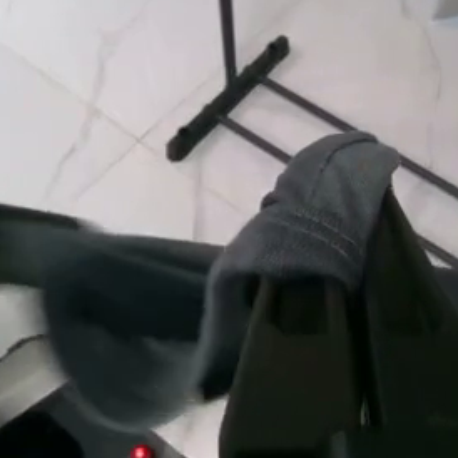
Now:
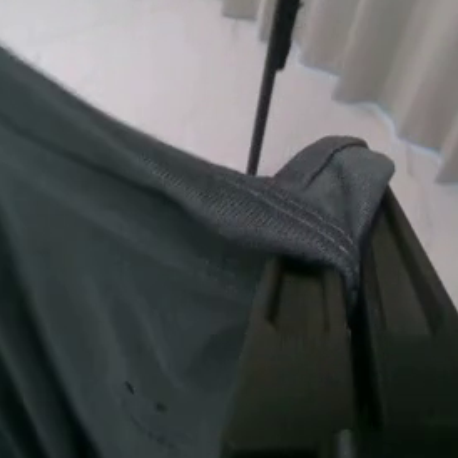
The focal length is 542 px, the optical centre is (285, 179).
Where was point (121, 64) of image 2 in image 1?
out of view
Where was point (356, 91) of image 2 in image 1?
out of view
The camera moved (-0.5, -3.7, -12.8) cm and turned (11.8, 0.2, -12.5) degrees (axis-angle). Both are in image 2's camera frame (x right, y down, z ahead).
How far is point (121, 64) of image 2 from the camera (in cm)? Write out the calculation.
Match in image 1: out of view, so can't triangulate
Depth ≈ 164.5 cm
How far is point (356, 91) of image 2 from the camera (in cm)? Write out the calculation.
Match in image 1: out of view, so can't triangulate
Depth ≈ 168.6 cm
